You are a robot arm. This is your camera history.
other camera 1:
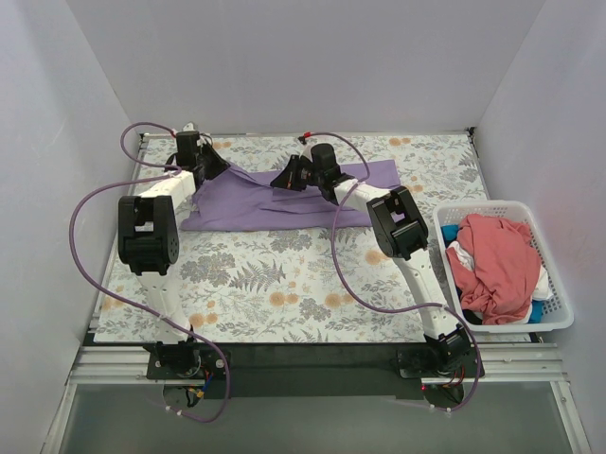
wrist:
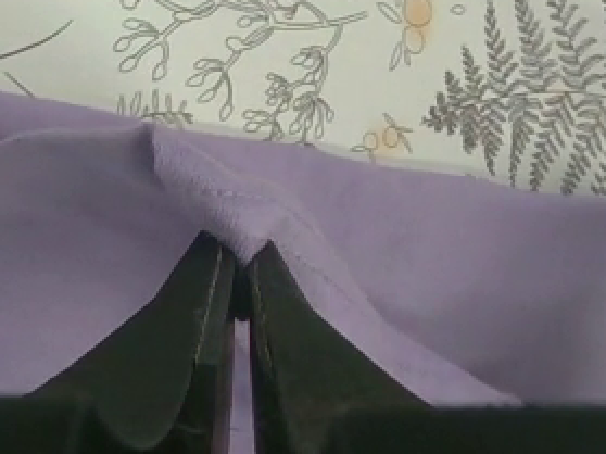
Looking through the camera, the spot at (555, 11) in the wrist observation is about 32.2 cm away.
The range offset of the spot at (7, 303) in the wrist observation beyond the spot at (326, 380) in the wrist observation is 11.0 cm.
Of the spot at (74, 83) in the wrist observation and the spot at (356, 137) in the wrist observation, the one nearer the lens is the spot at (74, 83) in the wrist observation.
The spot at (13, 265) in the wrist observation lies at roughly 19.3 cm from the camera.
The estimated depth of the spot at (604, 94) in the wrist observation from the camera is 34.5 cm.
